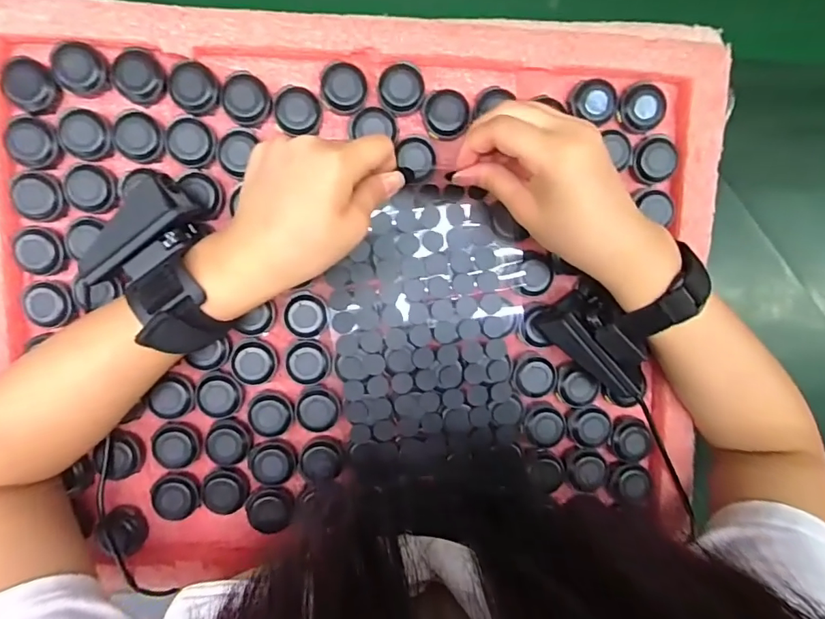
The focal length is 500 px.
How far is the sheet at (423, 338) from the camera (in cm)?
32.1
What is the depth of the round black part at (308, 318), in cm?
31.9
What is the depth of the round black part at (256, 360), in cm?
32.1
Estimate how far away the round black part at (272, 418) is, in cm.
32.4
